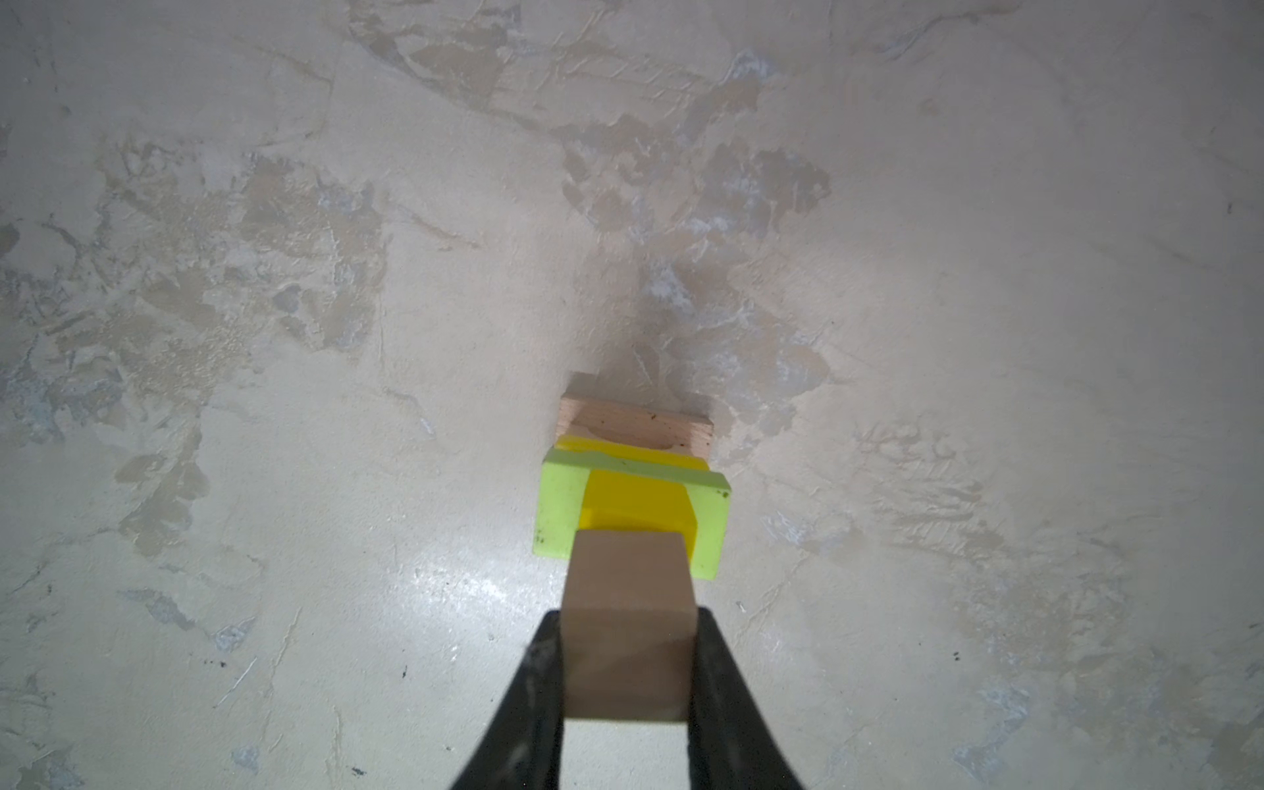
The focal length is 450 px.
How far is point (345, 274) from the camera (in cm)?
22.0
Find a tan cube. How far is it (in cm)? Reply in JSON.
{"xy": [629, 607], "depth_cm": 8.3}
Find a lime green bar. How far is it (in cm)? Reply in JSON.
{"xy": [563, 475], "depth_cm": 14.0}
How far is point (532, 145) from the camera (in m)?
0.212
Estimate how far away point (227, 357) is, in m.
0.226
